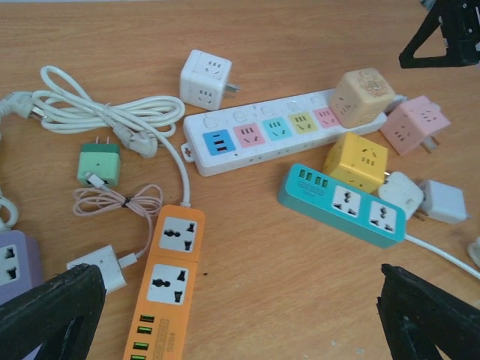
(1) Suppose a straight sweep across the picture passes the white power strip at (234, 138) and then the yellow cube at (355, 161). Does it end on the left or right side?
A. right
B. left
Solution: A.
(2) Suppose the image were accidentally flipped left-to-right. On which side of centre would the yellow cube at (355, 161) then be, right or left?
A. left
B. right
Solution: A.
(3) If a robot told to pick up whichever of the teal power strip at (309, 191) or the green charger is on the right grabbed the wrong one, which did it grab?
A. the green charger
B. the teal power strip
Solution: A.
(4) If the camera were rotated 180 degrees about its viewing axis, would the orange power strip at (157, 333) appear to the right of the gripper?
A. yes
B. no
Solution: A.
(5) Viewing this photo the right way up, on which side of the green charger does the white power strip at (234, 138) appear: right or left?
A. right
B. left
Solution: A.
